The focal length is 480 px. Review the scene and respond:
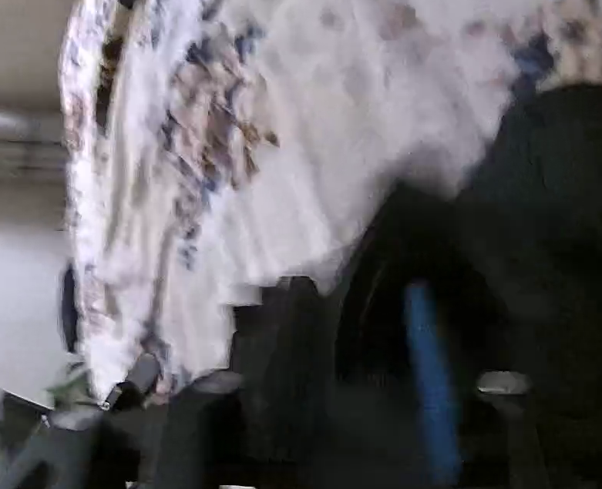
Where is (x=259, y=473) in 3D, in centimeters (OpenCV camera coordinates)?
(-0.8, 3.7, 7.1)

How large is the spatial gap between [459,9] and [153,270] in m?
0.392

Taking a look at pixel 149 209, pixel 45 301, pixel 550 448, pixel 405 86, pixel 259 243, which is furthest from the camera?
pixel 45 301

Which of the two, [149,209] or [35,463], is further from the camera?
[149,209]

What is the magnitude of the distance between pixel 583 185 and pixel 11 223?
2.205 meters

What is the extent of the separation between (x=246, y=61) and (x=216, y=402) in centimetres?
30.4

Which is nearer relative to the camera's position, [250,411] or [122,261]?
[250,411]

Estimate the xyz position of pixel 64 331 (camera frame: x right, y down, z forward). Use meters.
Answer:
(-0.858, 0.338, 1.572)

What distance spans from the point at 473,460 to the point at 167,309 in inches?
16.50

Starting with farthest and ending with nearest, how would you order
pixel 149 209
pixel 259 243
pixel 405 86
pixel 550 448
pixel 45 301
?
1. pixel 45 301
2. pixel 149 209
3. pixel 259 243
4. pixel 405 86
5. pixel 550 448

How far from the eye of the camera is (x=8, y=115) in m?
1.577

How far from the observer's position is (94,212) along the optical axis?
2.223 ft

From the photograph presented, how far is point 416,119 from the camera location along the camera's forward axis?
218 mm

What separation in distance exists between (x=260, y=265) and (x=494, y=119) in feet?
0.591

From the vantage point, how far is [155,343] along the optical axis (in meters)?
0.489

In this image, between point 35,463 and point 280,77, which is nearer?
point 35,463

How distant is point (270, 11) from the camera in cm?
31.1

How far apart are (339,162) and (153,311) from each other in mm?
314

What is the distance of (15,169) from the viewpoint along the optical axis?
1791 mm

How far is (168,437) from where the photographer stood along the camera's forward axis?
0.229 ft

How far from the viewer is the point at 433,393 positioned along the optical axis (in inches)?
3.21

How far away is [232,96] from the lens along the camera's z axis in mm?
347

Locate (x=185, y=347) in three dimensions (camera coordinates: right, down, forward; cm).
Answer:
(-10.5, 9.4, 41.8)
